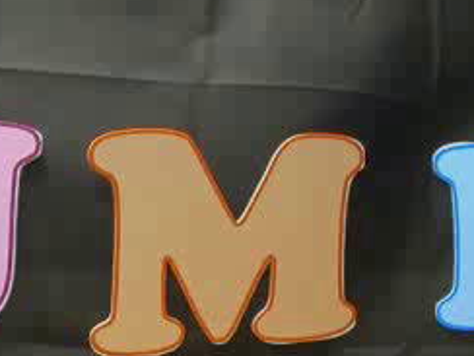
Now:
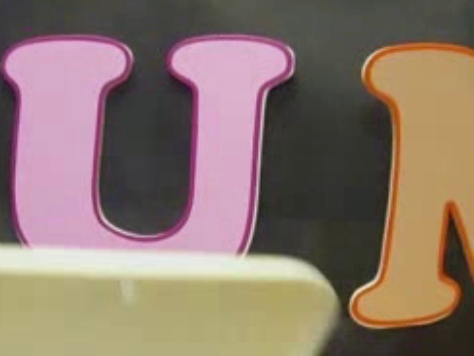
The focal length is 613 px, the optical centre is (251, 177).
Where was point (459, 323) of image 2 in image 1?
[190, 355]
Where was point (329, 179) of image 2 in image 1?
[74, 237]
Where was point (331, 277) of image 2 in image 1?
[79, 316]
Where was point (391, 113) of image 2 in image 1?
[112, 187]
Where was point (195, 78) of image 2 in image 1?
out of view
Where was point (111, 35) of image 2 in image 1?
out of view
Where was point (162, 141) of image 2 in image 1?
out of view
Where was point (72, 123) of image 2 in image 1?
out of view
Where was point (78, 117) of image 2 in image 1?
out of view
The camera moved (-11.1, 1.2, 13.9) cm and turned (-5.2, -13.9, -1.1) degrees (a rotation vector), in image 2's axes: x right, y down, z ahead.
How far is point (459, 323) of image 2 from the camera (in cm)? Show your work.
Match in image 1: (190, 355)
Lens distortion: too large to triangulate
Depth by eye: about 55.5 cm
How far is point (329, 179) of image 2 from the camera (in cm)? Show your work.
Match in image 1: (74, 237)
Lens distortion: too large to triangulate
Depth by eye: about 56.7 cm
